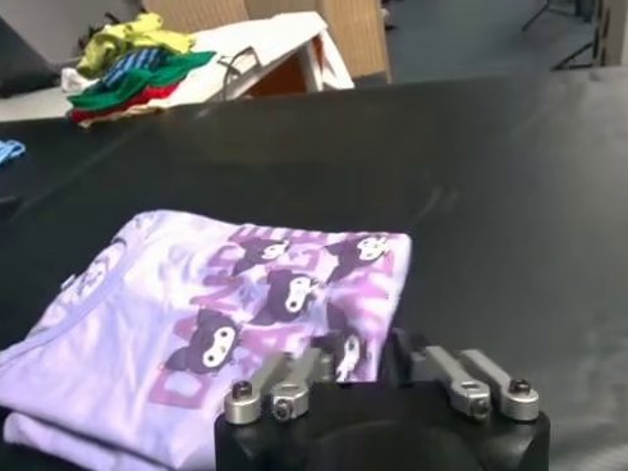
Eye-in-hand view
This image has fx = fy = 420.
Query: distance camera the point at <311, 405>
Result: About 6.0 in.
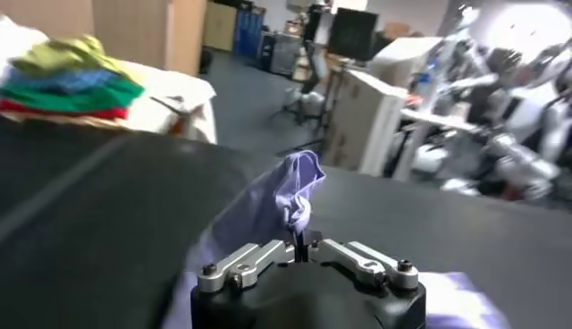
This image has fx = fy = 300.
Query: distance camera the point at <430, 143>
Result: About 91.3 in.
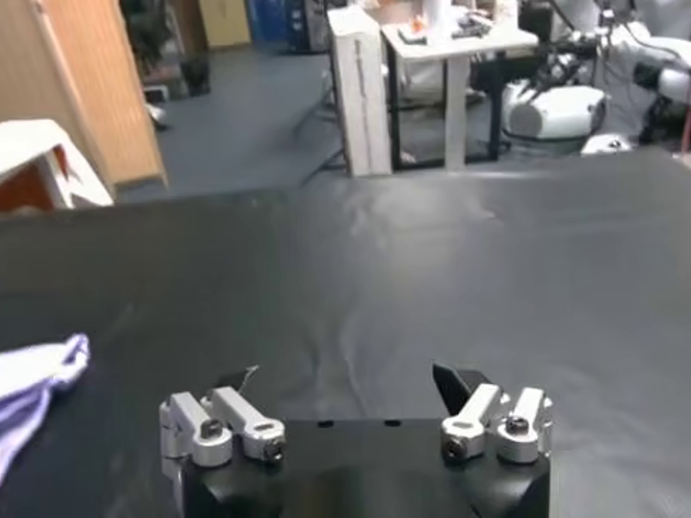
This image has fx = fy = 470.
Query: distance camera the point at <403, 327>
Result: About 14.8 in.
